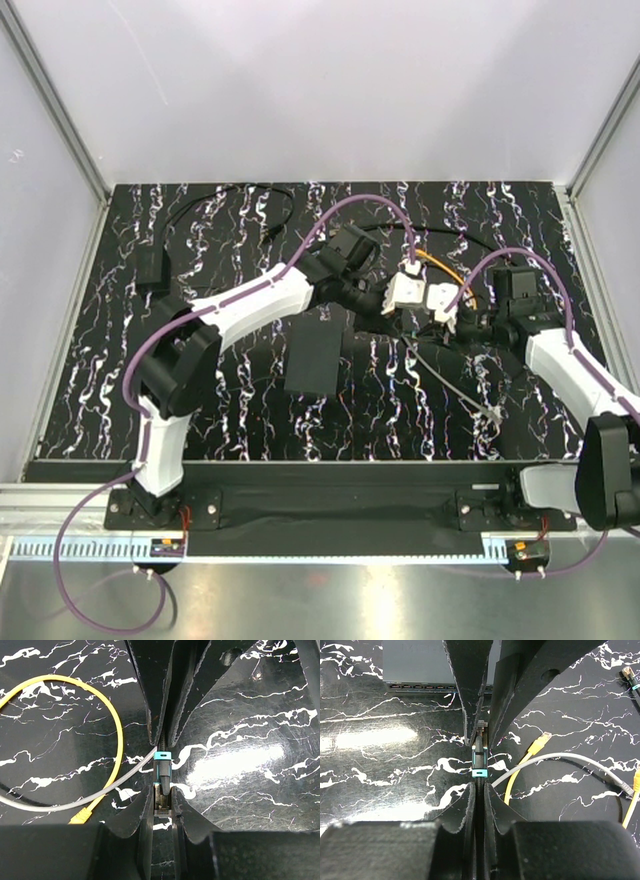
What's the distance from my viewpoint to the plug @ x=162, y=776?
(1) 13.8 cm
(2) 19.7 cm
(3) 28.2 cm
(1)

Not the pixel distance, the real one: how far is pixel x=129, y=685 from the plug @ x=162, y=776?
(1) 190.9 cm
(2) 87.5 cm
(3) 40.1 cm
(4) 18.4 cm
(4)

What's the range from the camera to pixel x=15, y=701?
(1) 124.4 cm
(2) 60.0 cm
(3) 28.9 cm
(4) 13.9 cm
(3)

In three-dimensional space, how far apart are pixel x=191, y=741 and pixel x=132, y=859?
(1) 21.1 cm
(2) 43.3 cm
(1)

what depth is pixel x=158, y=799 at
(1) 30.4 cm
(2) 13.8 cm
(2)

